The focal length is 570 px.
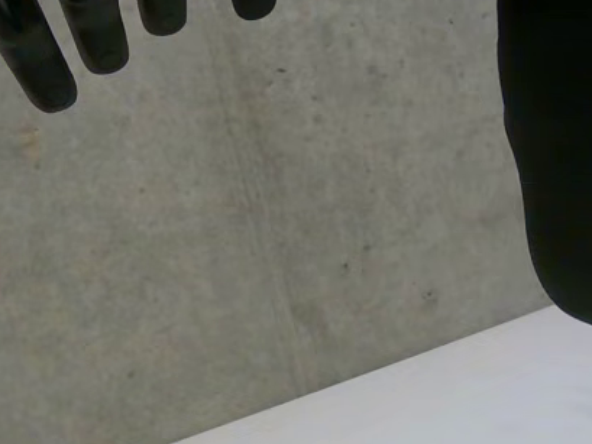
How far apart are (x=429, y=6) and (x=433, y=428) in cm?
56.4

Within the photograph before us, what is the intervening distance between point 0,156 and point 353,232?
0.451m

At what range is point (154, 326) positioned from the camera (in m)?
0.701

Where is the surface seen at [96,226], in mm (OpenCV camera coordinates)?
(-242, 5, 678)

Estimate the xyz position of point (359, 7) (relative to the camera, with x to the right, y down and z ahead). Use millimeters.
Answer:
(86, -290, 777)

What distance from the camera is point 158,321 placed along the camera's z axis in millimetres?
703

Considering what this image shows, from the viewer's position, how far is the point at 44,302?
0.661 meters

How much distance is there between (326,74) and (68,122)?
33.5 cm

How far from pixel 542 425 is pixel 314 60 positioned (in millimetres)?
508

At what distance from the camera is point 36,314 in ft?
2.162

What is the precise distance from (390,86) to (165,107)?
0.308 meters

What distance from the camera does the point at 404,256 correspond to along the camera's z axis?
2.638ft

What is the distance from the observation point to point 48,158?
2.166 feet

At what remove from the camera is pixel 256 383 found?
0.742m

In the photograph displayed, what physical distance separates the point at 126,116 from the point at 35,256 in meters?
0.200

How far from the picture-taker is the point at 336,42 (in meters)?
0.768

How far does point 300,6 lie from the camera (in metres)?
0.752

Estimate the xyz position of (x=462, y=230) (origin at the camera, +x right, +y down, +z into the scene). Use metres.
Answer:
(0.240, 0.013, 0.831)

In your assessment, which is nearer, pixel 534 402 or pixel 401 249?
pixel 534 402
